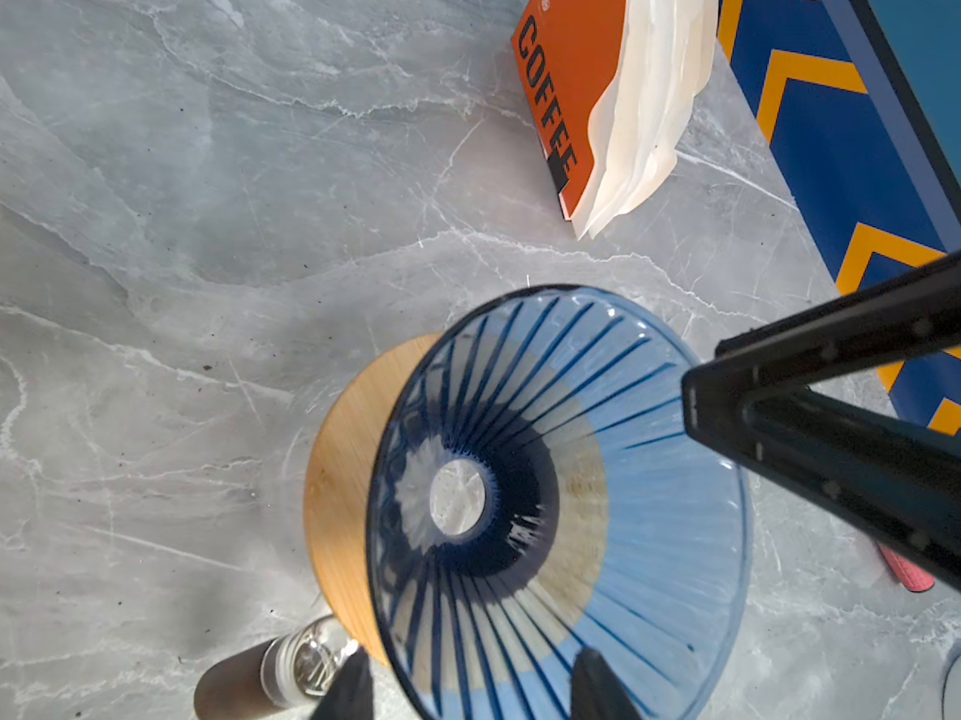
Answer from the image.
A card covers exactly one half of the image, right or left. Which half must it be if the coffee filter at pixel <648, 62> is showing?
left
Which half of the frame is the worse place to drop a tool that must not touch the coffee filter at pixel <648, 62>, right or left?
right
